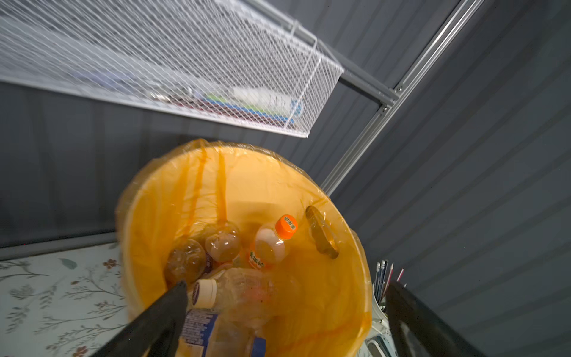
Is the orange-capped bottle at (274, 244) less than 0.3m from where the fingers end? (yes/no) yes
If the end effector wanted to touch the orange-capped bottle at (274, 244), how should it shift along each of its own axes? left by 0.015m, down by 0.148m and forward by 0.185m
